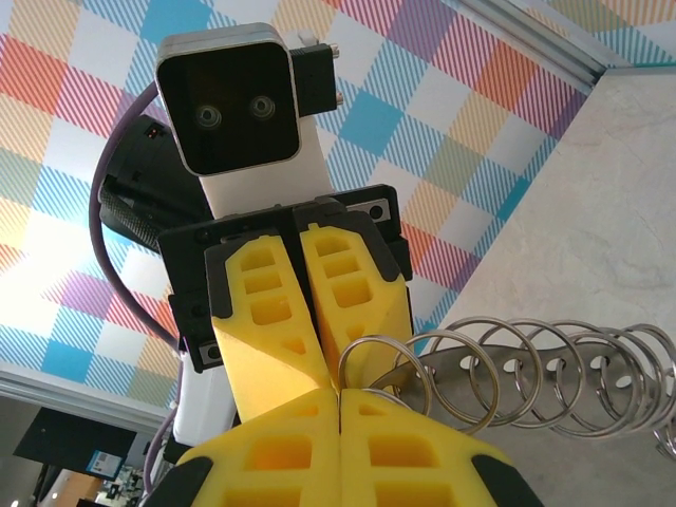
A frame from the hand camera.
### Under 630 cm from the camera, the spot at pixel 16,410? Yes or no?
Yes.

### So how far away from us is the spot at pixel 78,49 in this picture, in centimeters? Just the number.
64.2

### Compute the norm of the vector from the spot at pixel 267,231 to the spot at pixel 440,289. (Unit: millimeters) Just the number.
764

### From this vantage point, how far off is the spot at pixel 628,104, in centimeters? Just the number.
59.1

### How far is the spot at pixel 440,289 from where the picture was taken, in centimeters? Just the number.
87.0

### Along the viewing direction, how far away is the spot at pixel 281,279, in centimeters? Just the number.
12.4

